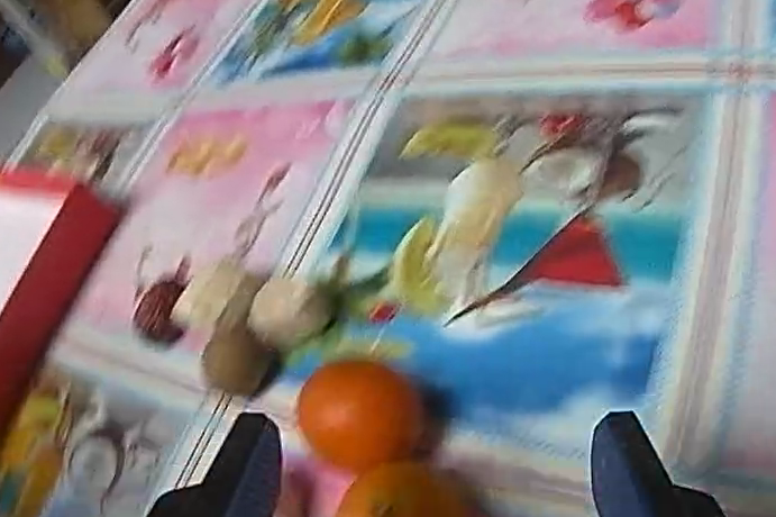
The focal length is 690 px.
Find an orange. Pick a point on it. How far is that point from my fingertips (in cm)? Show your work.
Where the fingertips would meet: at (437, 447), depth ≈ 12.9 cm
Orange: at (356, 405), depth ≈ 17.0 cm
Ahead = object depth − fingertip depth = 17.0 − 12.9 = 4.1 cm
Right of the fingertips ≈ -2.0 cm
Down from the fingertips ≈ 0.1 cm
Straight-line distance = √(ahead² + right² + down²) = √(4.1² + (-2.0)² + 0.1²) = 4.6 cm
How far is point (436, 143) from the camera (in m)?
0.259
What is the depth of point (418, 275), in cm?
22.5
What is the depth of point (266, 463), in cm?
11.3
